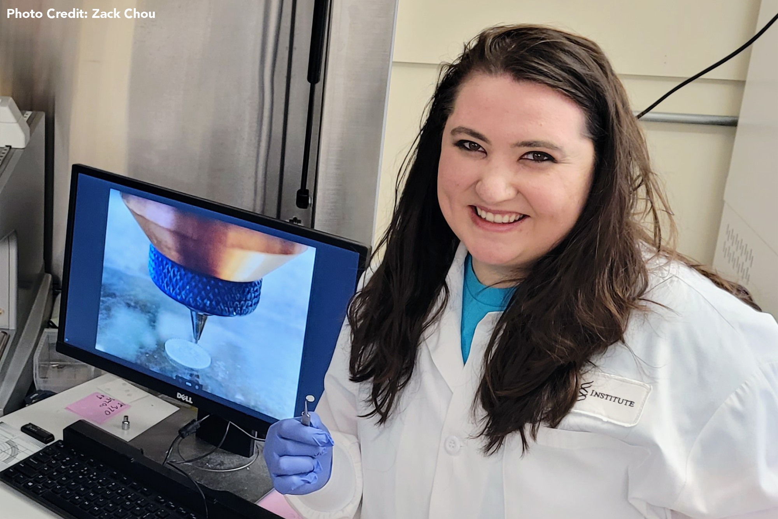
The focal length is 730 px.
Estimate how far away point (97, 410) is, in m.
1.361
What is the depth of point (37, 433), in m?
1.235
